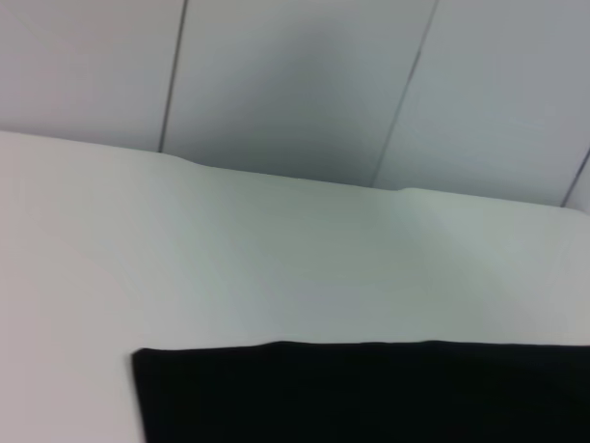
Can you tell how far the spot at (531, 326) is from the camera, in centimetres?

I'd say 64.0 centimetres.

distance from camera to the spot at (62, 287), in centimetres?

The spot at (62, 287) sits about 48.0 centimetres away.

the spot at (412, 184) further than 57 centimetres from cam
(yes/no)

yes

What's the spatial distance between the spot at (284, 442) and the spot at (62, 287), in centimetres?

22.3 centimetres

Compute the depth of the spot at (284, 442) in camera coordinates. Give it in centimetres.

About 39.4 centimetres from the camera.

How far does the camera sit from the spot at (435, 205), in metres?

It's about 0.900 metres away.

